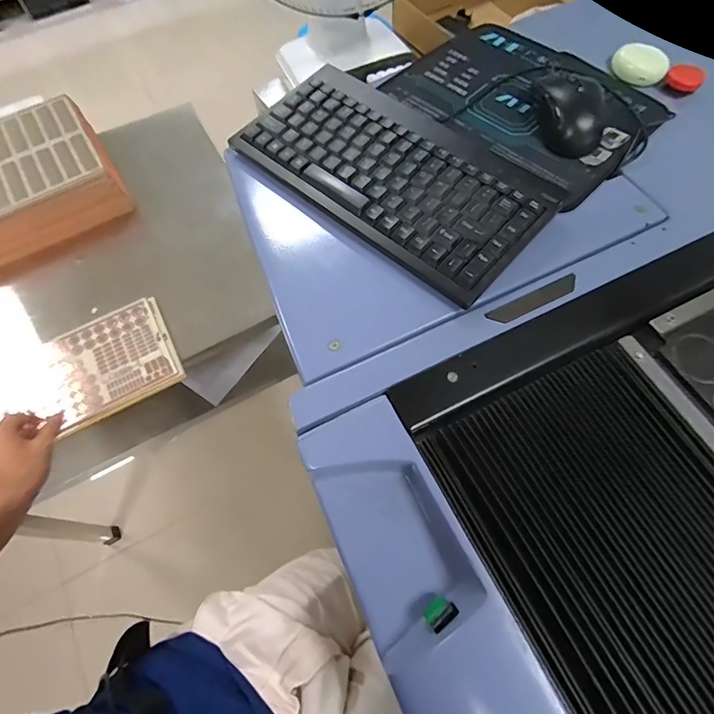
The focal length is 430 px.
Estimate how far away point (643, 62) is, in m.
0.487
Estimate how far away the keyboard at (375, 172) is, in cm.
39.9
